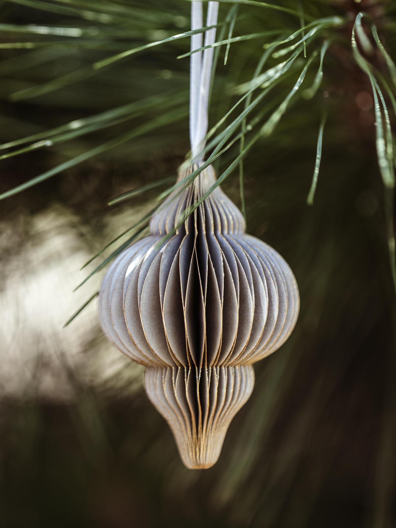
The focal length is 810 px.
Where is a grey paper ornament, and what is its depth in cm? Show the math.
Pixel: (198, 313)
Endpoints: (196, 165), (198, 467)
Span in pixels = sqrt((198 - 196)**2 + (467 - 165)**2) = 302 px
Actual span ~ 10.5 cm
Depth = focal length * actual span / span in pixels = 810 * 10.5 / 302 = 28.2 cm
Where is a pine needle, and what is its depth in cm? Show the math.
Pixel: (316, 163)
Endpoints: (310, 204), (324, 113)
Span in pixels = sqrt((324 - 310)**2 + (204 - 113)**2) = 92 px
Actual span ~ 3.2 cm
Depth = focal length * actual span / span in pixels = 810 * 3.2 / 92 = 28.2 cm
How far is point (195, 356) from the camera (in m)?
0.279
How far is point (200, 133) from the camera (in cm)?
29.4
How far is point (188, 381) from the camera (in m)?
0.282
